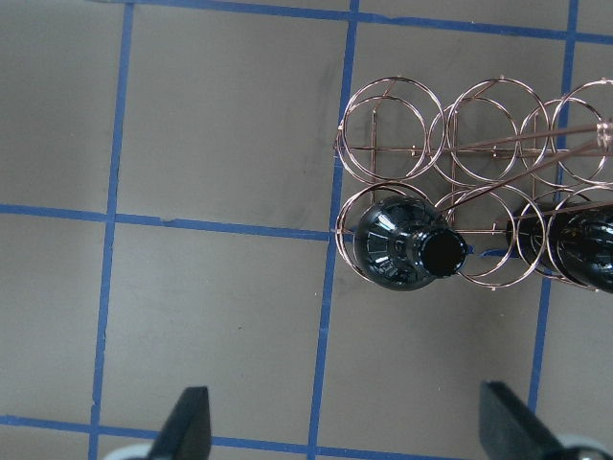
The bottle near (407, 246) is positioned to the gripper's right.
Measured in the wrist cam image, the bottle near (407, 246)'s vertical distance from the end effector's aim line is 0.039 meters up.
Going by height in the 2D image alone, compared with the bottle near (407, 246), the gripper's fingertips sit lower.
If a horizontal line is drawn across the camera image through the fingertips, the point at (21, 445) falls below it.
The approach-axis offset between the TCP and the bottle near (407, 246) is 0.109 meters.
